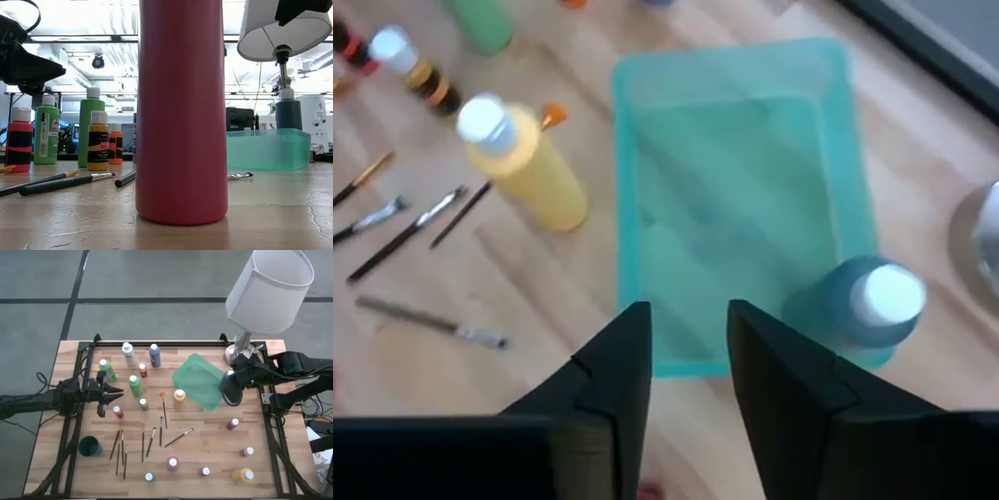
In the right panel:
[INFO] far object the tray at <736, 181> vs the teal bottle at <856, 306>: The tray
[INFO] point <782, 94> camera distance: 42.3 centimeters
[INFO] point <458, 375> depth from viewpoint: 38.3 centimeters
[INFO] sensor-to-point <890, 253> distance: 38.3 centimeters
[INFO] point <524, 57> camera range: 45.1 centimeters
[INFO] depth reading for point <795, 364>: 7.3 centimeters
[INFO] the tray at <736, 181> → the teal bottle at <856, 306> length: 20.5 centimeters
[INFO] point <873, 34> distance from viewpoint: 43.0 centimeters
